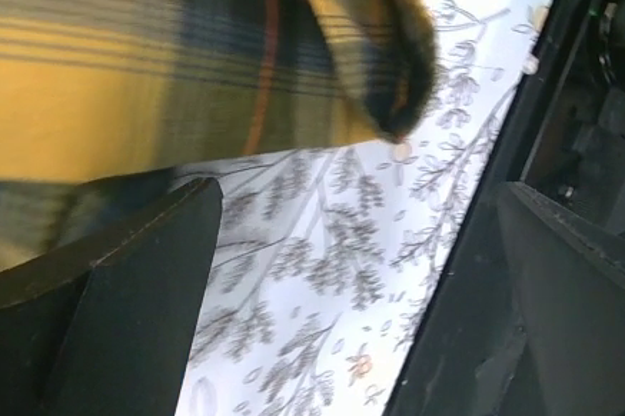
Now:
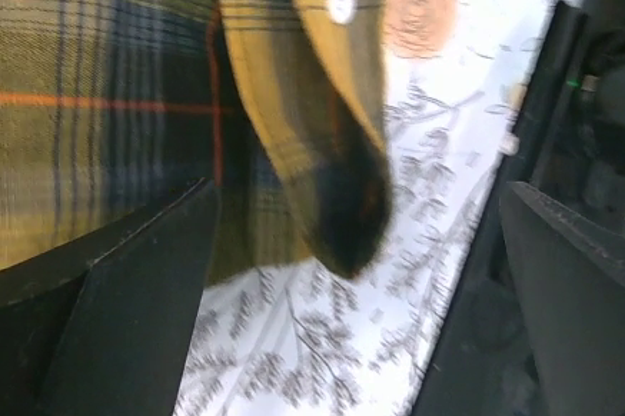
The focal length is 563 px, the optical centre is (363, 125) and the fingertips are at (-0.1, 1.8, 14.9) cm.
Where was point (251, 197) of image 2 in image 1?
[294, 79]
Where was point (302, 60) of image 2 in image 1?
out of view
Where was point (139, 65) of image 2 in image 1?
out of view
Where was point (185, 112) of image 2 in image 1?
out of view
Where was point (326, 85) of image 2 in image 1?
out of view
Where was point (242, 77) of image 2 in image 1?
out of view
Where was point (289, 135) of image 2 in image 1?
[340, 10]
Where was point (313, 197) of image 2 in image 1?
[361, 70]
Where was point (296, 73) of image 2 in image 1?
out of view
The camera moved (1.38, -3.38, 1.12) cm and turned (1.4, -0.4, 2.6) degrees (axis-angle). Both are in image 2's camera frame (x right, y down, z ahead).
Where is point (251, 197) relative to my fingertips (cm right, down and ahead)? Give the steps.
In image 1: (294, 79)
Lens distortion: small
Corrected for the turn = (294, 79) rotated by (-1.4, 0.4, -2.6) degrees = (296, 96)
Disparity in y = 96 - 197 = -101 px
Pixels from centre = 96 - 125 = -29 px
Depth = (focal length × move down - pixels from centre × move ahead) / disparity = (563 × (-3.38) - (-29) × 1.12) / (-101) = (-1902.94 - (-32.48)) / (-101) = -1870.46 / (-101) = 18.5 cm
Right of the camera = (x - centre x) × depth / focal length = (251 - 363) × 18.5 / 563 = -3.7 cm
Down from the camera = (y - centre y) × depth / focal length = (197 - 125) × 18.5 / 563 = 2.4 cm
Offset = (right, down, depth) - fingertips = (-3.7, 2.4, 18.5) - (-0.1, 1.8, 14.9) = (-3.6, 0.6, 3.6) cm
If I closed now, would that point be between the fingertips? no
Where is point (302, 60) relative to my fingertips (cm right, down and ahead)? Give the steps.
In image 1: out of view, so can't triangulate
Estimated depth ≈ 16.2 cm
Right of the camera = (x - centre x) × depth / focal length = (302 - 363) × 16.2 / 563 = -1.8 cm
Down from the camera = (y - centre y) × depth / focal length = (60 - 125) × 16.2 / 563 = -1.9 cm
Offset = (right, down, depth) - fingertips = (-1.8, -1.9, 16.2) - (-0.1, 1.8, 14.9) = (-1.7, -3.7, 1.3) cm
If I closed now, would that point be between the fingertips? no
